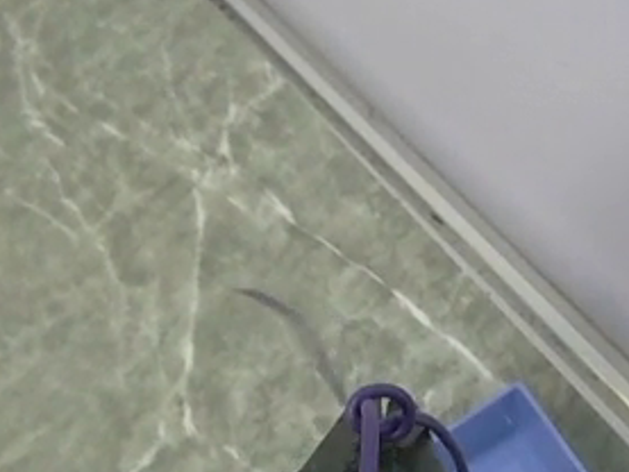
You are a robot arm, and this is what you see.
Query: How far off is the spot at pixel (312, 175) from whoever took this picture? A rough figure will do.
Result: 23 in
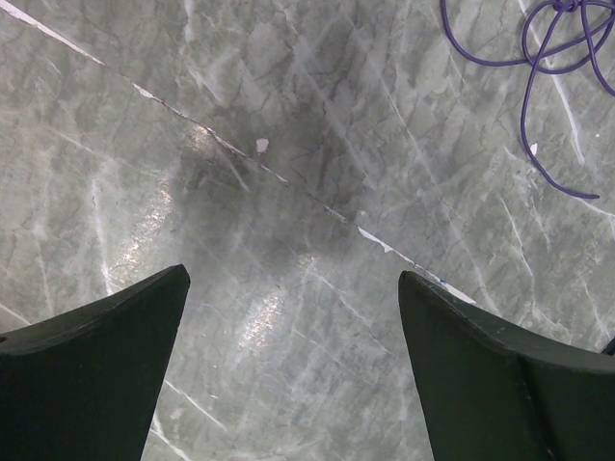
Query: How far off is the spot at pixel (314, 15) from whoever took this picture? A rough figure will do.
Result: 7 in
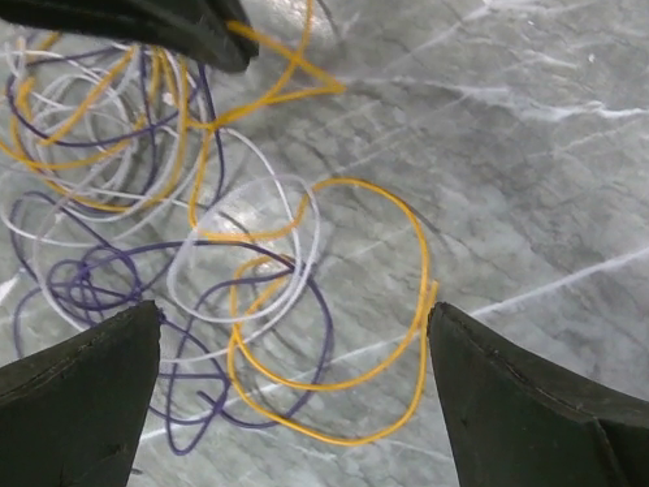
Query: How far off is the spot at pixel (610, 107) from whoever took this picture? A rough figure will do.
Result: 7 in
